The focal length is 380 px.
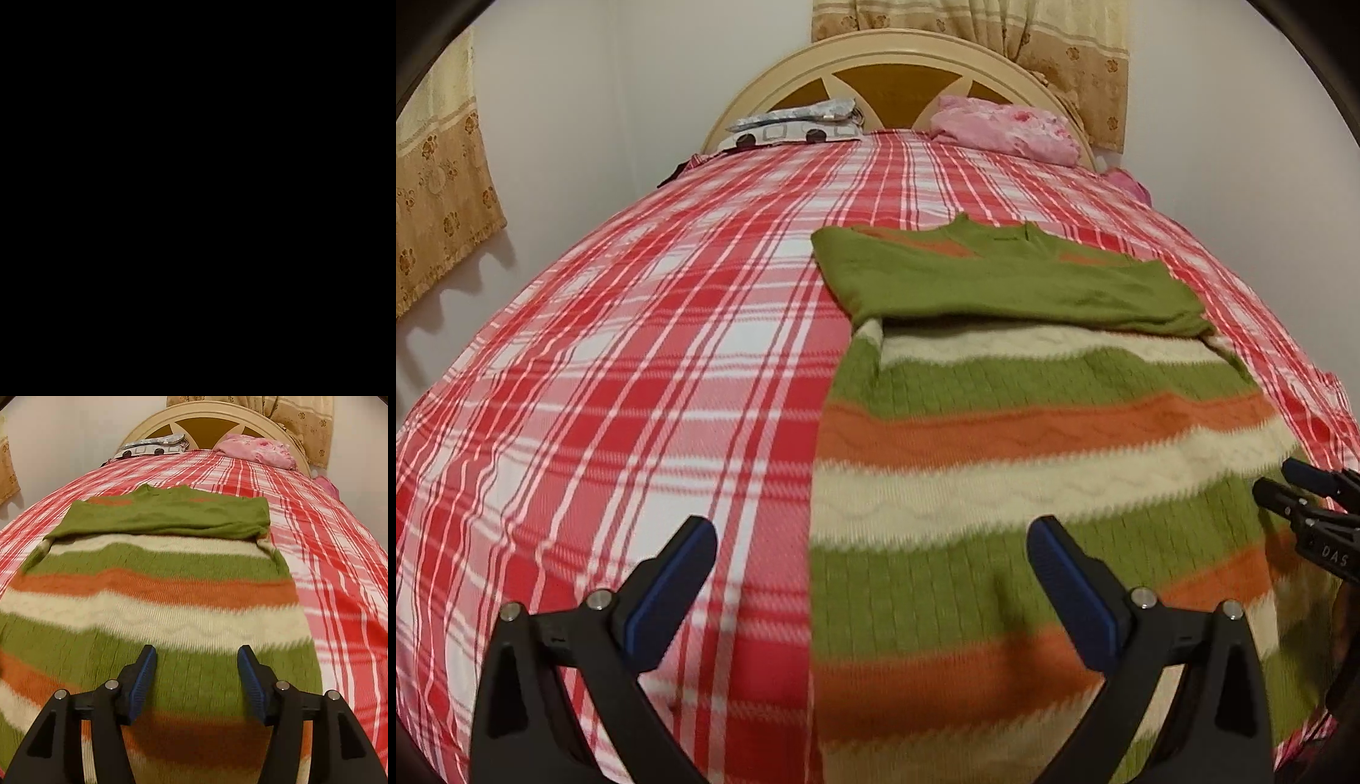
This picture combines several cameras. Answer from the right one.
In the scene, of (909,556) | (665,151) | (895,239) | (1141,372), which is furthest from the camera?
(665,151)

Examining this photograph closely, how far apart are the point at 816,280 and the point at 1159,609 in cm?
32.9

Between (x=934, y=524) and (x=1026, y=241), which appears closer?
(x=934, y=524)

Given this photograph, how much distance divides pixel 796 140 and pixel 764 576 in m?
1.421

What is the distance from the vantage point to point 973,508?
0.155 meters

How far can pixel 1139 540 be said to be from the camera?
129mm

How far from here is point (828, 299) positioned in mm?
297

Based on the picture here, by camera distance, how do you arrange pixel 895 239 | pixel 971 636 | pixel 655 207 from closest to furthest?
pixel 971 636, pixel 895 239, pixel 655 207

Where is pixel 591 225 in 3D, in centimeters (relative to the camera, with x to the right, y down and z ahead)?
(-133.3, -80.6, 122.7)

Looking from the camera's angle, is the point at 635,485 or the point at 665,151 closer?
the point at 635,485

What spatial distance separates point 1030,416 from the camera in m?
0.190

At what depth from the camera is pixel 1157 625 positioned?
4.9 cm

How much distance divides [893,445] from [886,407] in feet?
0.084

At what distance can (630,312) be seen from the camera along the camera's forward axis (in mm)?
301

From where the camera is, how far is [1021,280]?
289 millimetres

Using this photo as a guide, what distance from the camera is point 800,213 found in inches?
17.44

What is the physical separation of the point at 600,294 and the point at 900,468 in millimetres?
407

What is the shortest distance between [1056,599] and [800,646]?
0.314ft

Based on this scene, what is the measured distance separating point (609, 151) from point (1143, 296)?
2.136m

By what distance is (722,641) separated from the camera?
0.114m

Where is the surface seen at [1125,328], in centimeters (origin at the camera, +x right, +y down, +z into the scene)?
(20.5, -5.5, 25.7)

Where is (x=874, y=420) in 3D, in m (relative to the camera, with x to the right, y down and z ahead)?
(-0.001, 0.014, 0.192)
